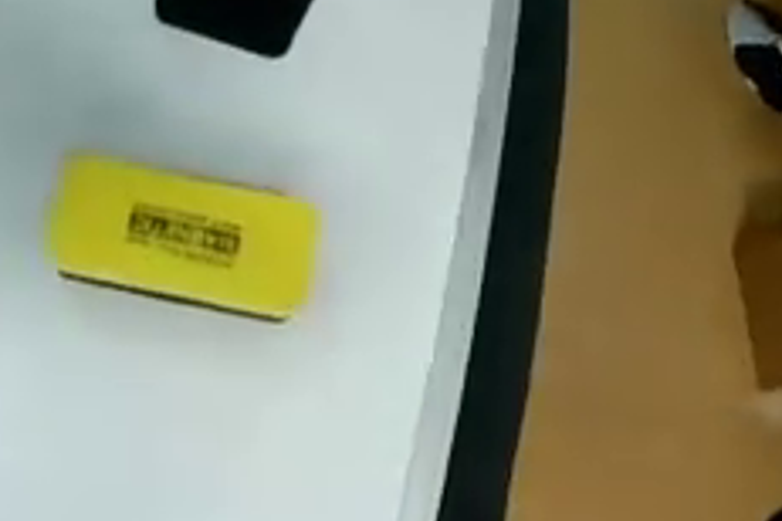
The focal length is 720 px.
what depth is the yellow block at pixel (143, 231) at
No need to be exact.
I'd estimate 28cm.
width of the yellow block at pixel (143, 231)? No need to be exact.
Approximately 5cm.
